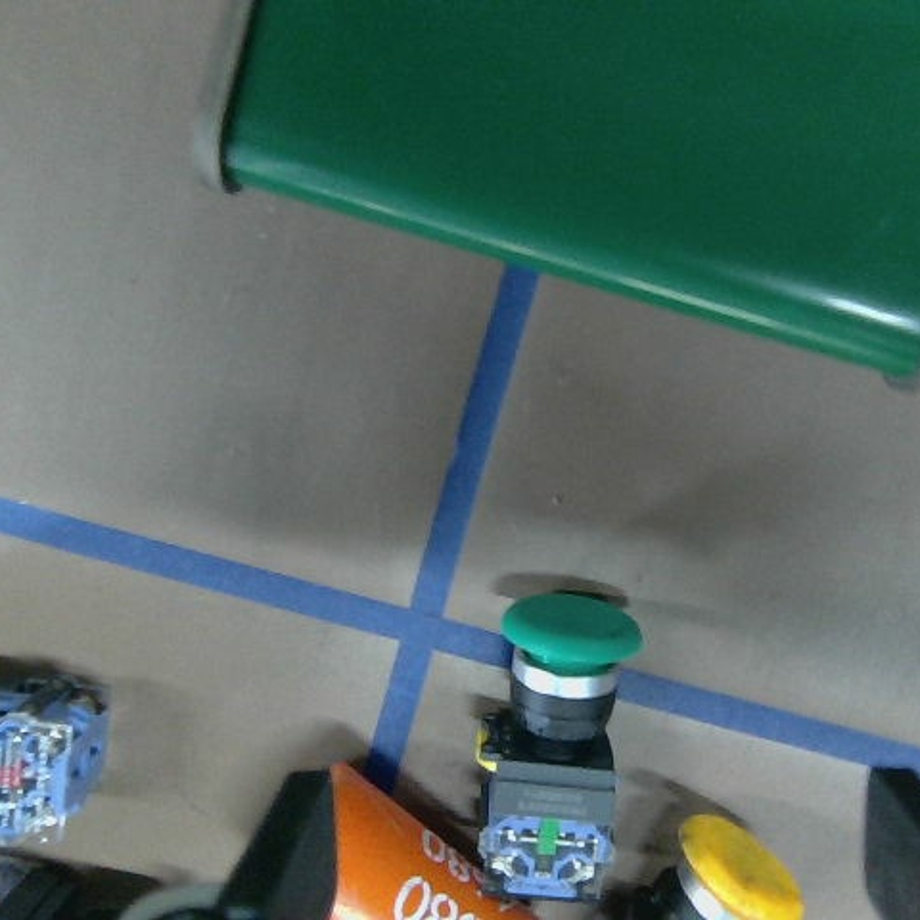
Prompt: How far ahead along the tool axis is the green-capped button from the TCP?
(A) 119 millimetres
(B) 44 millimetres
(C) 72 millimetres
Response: C

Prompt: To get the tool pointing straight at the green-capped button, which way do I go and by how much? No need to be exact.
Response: Left 3 millimetres; up 6 millimetres.

